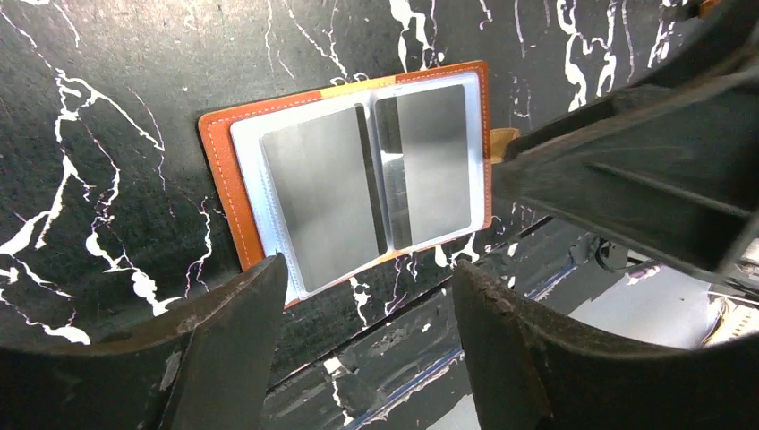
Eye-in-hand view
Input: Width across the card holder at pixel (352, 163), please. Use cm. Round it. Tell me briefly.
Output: I'd estimate 10 centimeters.
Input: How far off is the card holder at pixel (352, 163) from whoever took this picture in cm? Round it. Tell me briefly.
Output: 19 centimeters from the camera.
